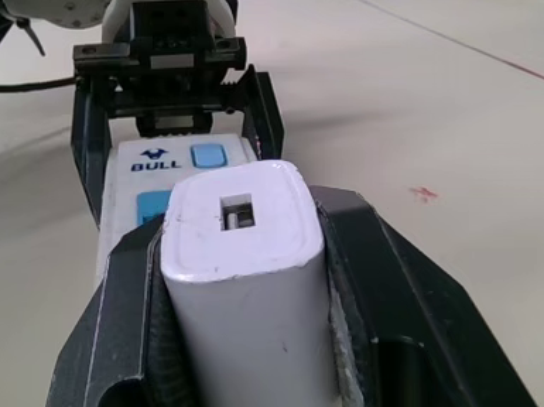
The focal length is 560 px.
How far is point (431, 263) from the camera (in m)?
0.07
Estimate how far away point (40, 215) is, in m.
0.29
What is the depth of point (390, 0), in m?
0.56
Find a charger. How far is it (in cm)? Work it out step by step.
Pixel: (247, 291)
Edges: (182, 329), (328, 310)
Apparent size = sqrt((328 - 182)^2 + (329 - 310)^2) = 147 px
Real size: about 2.0 cm
Depth = focal length * real size / apparent size = 560 * 2.0 / 147 = 7.6 cm
